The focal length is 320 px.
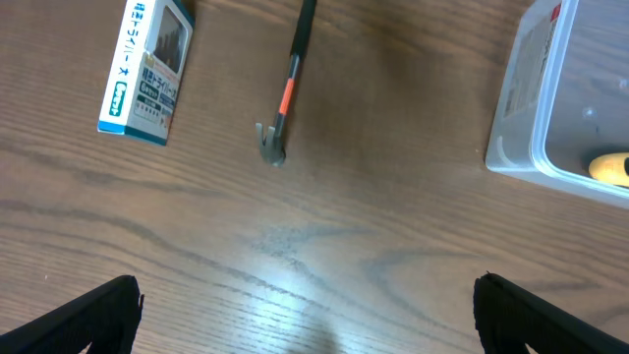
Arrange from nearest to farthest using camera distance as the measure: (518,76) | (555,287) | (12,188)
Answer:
1. (518,76)
2. (555,287)
3. (12,188)

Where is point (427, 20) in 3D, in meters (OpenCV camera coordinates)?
(0.110, -0.157, 0.316)

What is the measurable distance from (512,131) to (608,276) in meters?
0.180

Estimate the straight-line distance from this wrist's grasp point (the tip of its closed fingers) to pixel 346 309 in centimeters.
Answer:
22.9

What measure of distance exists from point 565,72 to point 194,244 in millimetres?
400

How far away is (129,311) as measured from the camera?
0.083m

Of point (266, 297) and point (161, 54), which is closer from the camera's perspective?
point (161, 54)

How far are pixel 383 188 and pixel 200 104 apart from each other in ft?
0.652

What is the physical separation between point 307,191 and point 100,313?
0.242 metres

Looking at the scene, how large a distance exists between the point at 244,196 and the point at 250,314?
4.46 inches

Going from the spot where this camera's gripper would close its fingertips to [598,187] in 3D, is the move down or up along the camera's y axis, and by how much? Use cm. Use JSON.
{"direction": "up", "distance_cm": 2.7}

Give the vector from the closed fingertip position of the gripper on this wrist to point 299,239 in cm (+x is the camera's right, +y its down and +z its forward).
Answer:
(-1.6, 2.6, 21.3)

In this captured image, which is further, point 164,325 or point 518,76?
point 164,325

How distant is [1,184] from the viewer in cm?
32.1

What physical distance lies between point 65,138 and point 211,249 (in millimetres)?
189

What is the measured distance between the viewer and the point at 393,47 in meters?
0.316

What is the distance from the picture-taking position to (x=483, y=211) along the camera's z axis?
0.304 metres

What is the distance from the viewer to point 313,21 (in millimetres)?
319

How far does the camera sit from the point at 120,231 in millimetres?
314

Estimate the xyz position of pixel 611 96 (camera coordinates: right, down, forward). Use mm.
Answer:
(286, -78, 306)

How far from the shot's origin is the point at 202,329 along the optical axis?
0.306 m

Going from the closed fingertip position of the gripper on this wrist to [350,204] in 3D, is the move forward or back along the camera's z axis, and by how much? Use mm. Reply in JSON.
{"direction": "forward", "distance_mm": 213}

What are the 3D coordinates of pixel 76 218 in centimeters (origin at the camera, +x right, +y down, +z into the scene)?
(-24.1, 4.1, 31.6)

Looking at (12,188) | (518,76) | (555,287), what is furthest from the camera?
(12,188)

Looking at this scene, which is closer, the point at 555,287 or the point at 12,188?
the point at 555,287

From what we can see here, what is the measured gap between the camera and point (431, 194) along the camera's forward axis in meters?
0.307

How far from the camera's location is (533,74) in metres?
0.235
